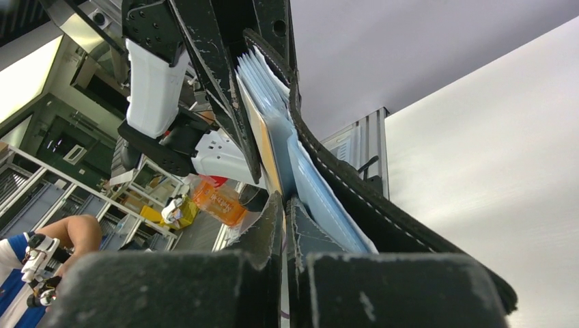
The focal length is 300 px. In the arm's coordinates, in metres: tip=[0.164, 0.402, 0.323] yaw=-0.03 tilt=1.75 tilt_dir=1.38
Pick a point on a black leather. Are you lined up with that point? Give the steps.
Black leather: at (399, 235)
Where the gripper would land if it went straight down: (284, 198)
Offset right in the picture ≈ 0.050 m
Offset up in the picture ≈ -0.056 m
Picture right, in the arm's axes = (cos(yaw), sin(yaw)) = (cos(-0.03), sin(-0.03)) = (1.000, -0.030)
Picture up, in the arm's axes = (-sin(yaw), cos(yaw)) = (0.030, 1.000)
Move = offset right × picture right + offset up × picture up = 0.050 × (1.000, -0.030) + (-0.056) × (0.030, 1.000) = (0.048, -0.058) m
Target = tip + move = (0.164, 0.402) + (0.048, -0.058) = (0.212, 0.344) m
Distance to move = √(0.048² + (-0.058)²) = 0.075 m
Lined up (within 0.02 m)? 0.075 ≥ 0.02, so no
